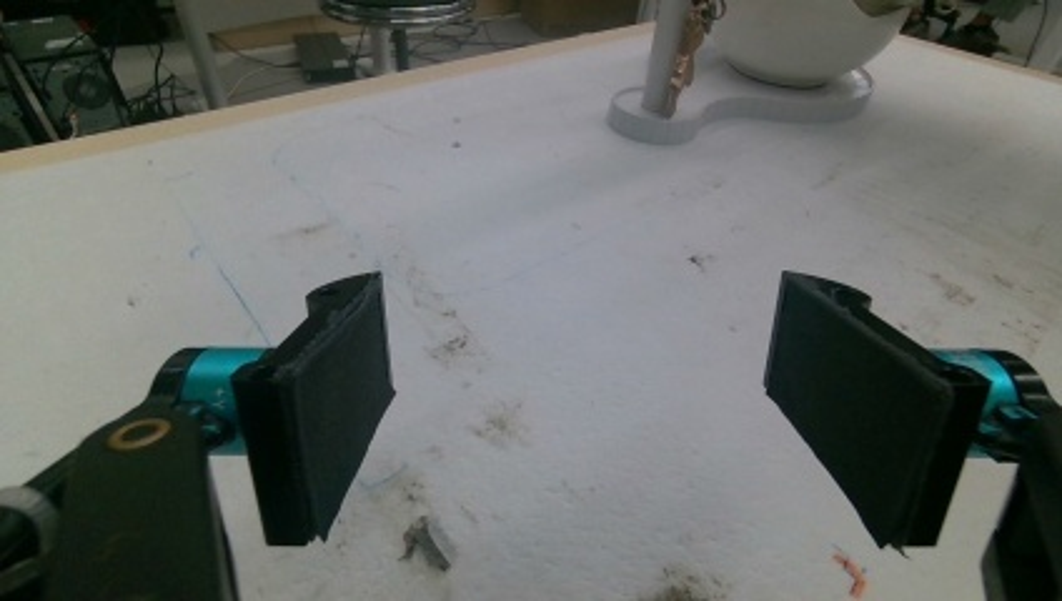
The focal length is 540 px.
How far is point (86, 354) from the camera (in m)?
0.182
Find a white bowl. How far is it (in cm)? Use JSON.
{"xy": [795, 43], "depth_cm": 35.0}
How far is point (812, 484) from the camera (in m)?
0.163
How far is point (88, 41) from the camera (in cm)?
120.8
